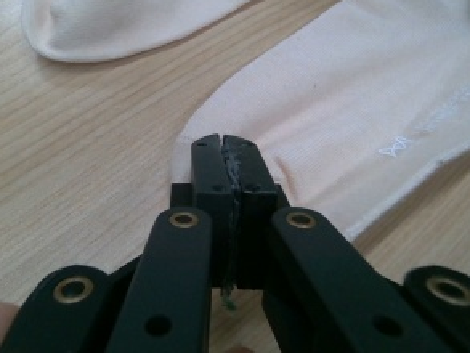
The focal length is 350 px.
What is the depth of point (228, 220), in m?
0.078
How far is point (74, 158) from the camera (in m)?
0.117
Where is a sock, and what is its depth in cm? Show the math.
Pixel: (376, 95)
Edges: (298, 33), (414, 187)
Apparent size = √((414 - 298)² + (187 - 33)²) = 193 px
Real size ≈ 7.0 cm
Depth = focal length · real size / apparent size = 350 · 7.0 / 193 = 12.7 cm
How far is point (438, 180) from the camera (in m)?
0.117
